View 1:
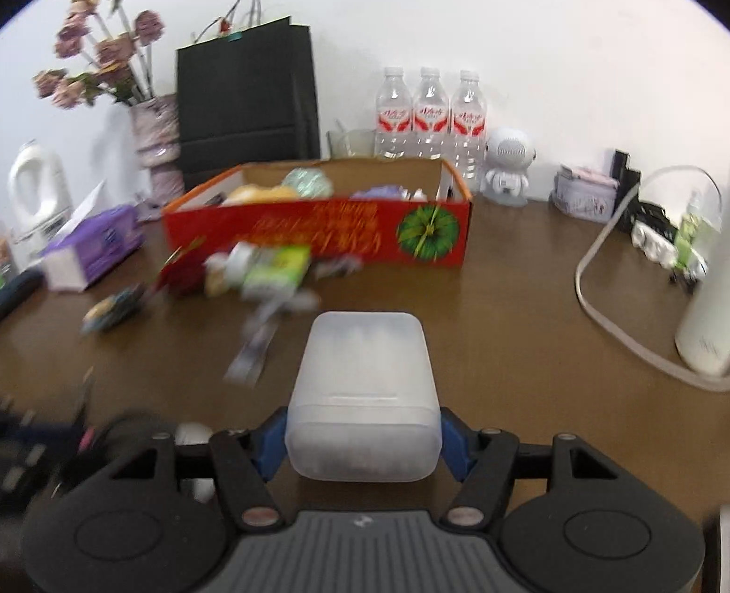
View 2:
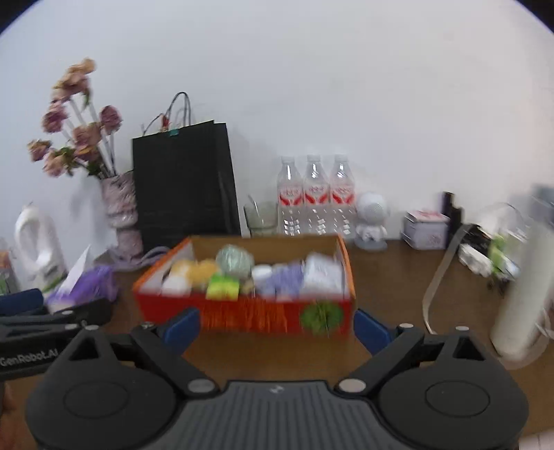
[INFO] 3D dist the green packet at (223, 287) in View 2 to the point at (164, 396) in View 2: 13.9 in
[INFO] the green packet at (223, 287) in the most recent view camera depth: 15.6 in
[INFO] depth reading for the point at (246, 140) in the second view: 24.1 in
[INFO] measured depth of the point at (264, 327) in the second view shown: 13.3 in
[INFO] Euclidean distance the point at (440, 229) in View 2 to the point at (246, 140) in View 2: 21.4 in
